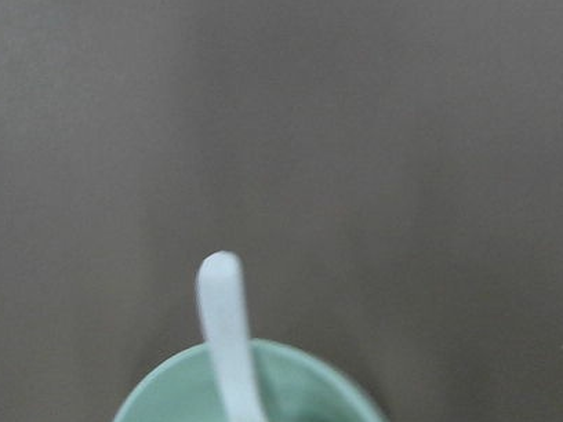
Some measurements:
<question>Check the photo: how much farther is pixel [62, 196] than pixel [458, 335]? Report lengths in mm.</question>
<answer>95</answer>
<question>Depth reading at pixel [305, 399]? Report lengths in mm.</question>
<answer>273</answer>
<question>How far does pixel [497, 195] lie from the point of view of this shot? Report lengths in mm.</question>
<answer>271</answer>
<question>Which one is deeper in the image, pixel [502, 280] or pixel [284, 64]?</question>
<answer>pixel [284, 64]</answer>
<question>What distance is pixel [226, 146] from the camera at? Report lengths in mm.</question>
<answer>327</answer>
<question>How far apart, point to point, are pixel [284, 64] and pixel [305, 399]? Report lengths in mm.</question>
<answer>161</answer>
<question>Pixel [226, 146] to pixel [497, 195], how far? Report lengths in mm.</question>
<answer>136</answer>
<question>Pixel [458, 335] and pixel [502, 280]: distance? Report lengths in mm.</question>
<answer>30</answer>
